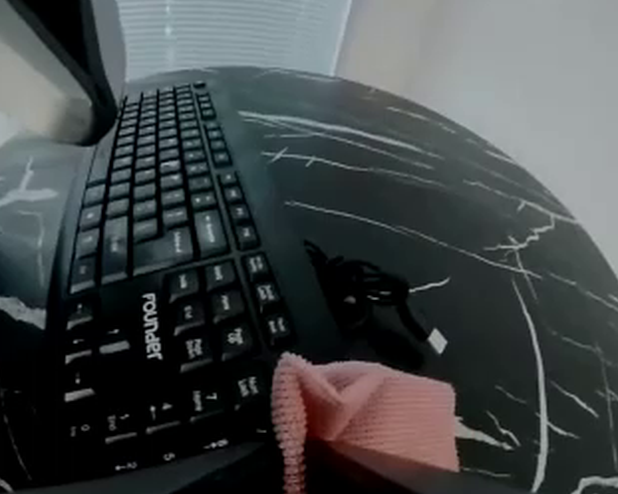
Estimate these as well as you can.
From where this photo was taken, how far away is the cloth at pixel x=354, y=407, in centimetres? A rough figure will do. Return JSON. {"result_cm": 11}
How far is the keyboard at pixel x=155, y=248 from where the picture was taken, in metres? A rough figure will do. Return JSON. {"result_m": 0.16}
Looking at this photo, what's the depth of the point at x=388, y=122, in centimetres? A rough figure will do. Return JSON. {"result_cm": 44}
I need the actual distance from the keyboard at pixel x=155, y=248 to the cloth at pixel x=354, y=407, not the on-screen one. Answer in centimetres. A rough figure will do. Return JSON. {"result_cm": 14}
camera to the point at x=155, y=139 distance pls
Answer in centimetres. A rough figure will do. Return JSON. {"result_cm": 24}
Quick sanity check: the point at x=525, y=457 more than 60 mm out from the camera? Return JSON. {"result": true}
